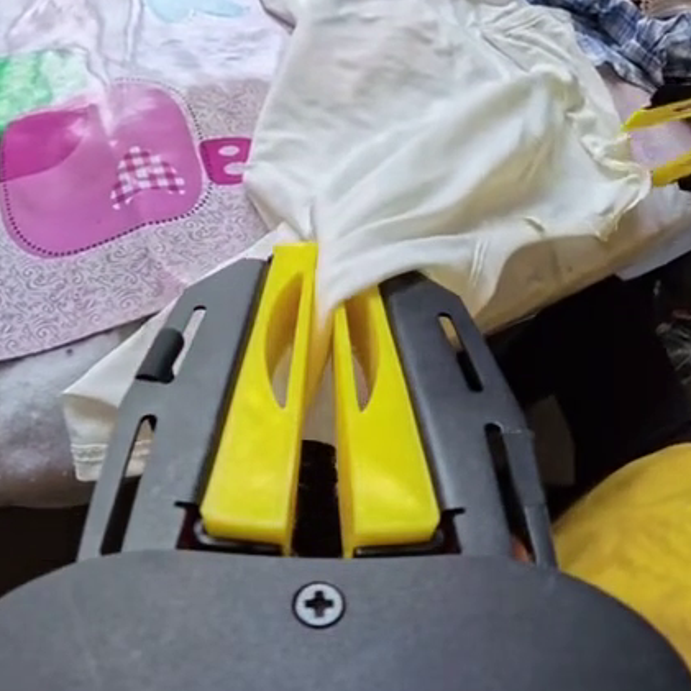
nearest pick (the point at (18, 481), the point at (240, 9)): point at (18, 481)
which farther the point at (20, 463) vs the point at (171, 97): point at (171, 97)
viewer distance to the point at (100, 169) (millimetres): 318
which farther the point at (225, 64) vs the point at (23, 148): point at (225, 64)
